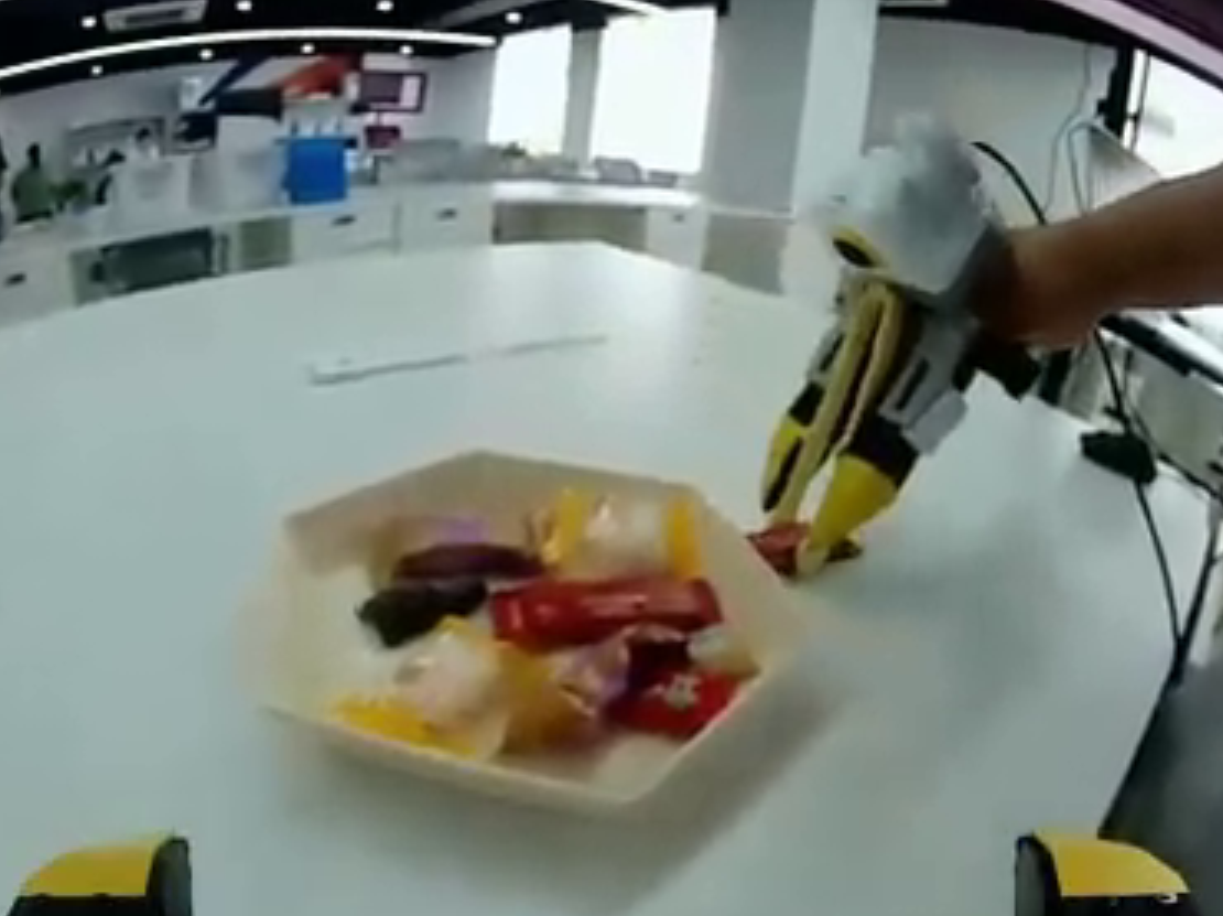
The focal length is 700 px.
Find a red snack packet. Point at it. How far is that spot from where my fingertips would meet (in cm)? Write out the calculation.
Where the fingertips would meet: pixel (583, 818), depth ≈ 12.4 cm
Red snack packet: pixel (543, 616), depth ≈ 27.4 cm
Forward = object depth − fingertip depth = 27.4 − 12.4 = 15.0 cm
Right of the fingertips ≈ -1.8 cm
Down from the fingertips ≈ -2.4 cm
Straight-line distance = √(forward² + right² + down²) = √(15.0² + (-1.8)² + (-2.4)²) = 15.3 cm
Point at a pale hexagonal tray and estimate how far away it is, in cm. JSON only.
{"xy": [309, 649], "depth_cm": 25.1}
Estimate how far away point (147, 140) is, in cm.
495.7
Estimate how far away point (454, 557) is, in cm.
29.5
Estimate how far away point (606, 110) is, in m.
5.473
